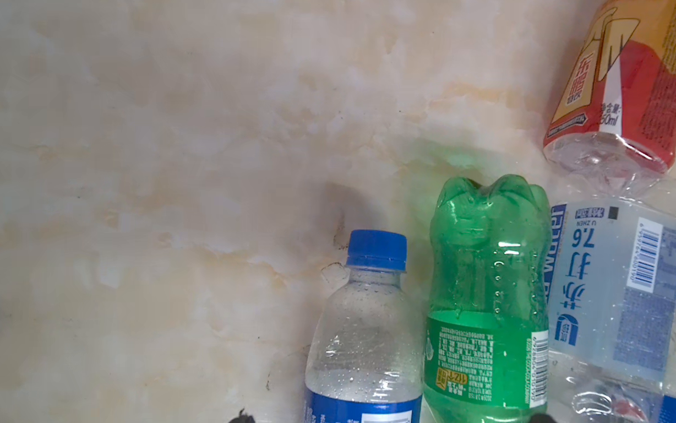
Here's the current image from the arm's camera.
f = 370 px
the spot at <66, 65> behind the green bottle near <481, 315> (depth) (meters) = 0.063
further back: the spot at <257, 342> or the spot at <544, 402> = spot at <257, 342>
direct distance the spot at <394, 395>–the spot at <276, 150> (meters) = 0.136
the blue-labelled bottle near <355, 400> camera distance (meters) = 0.150
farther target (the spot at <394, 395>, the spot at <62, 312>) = spot at <62, 312>
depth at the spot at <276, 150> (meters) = 0.216
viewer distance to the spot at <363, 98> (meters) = 0.221
